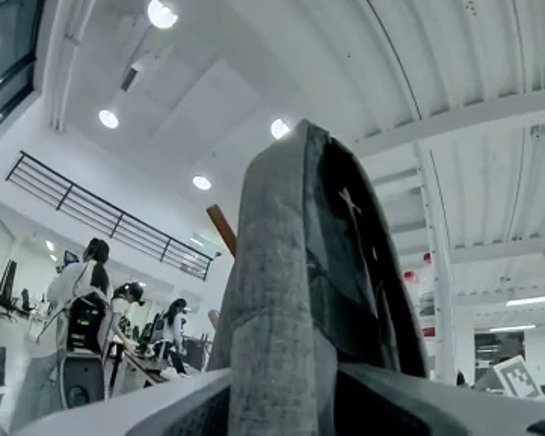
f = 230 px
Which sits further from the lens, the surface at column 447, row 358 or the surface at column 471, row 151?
the surface at column 471, row 151
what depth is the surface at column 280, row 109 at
1.51m
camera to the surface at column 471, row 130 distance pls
1.06m
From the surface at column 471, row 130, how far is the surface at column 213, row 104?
3.60m
